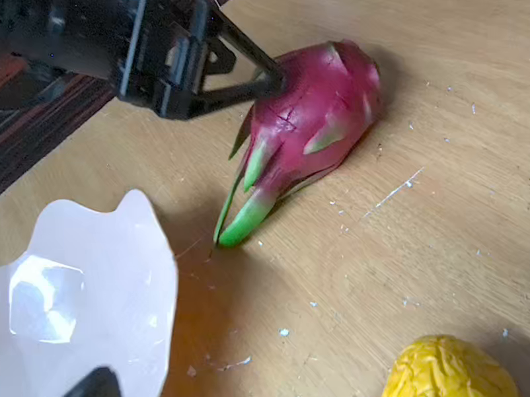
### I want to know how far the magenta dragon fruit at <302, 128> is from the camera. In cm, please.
32.9 cm.

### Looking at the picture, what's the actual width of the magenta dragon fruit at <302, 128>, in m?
0.077 m.

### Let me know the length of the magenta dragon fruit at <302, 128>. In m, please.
0.177 m.

